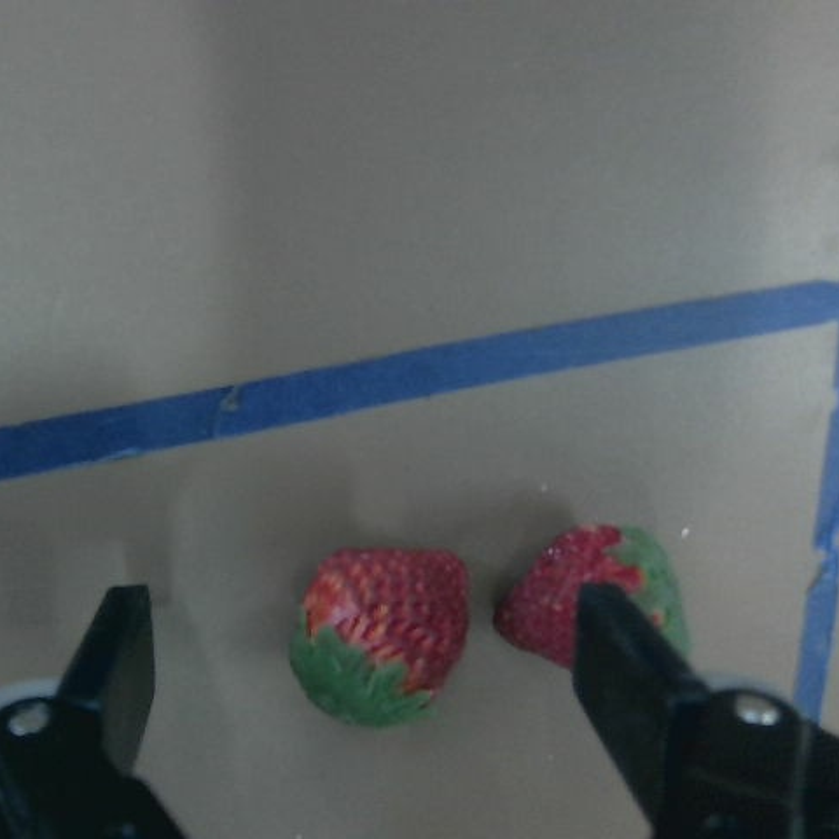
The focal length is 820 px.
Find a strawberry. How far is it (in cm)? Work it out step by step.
Position in the image: (378, 645)
Endpoints: (375, 726), (382, 549)
Apparent span = √((382 - 375)² + (726 - 549)²) = 177 px
Real span ≈ 3.1 cm
Depth = focal length × real span / apparent span = 820 × 3.1 / 177 = 14.4 cm
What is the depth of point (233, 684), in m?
0.169
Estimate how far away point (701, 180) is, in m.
0.158
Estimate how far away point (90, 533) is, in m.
0.151
